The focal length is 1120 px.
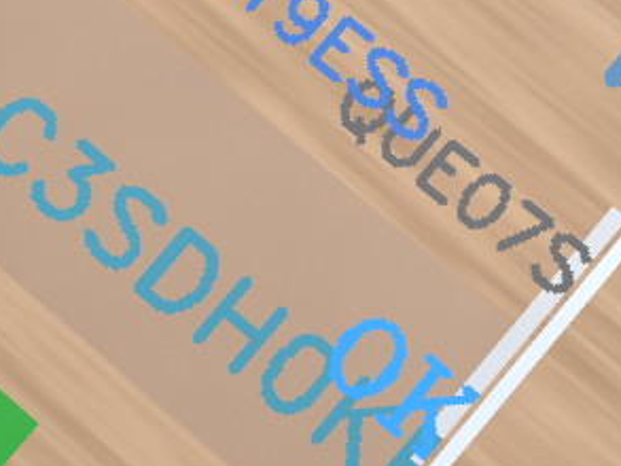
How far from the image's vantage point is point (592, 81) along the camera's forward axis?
245mm

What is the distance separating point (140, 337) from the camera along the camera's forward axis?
0.244 meters

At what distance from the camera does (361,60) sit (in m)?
0.251

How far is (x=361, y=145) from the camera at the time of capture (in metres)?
0.247

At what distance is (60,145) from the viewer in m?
0.254

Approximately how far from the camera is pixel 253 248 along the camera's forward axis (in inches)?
9.65
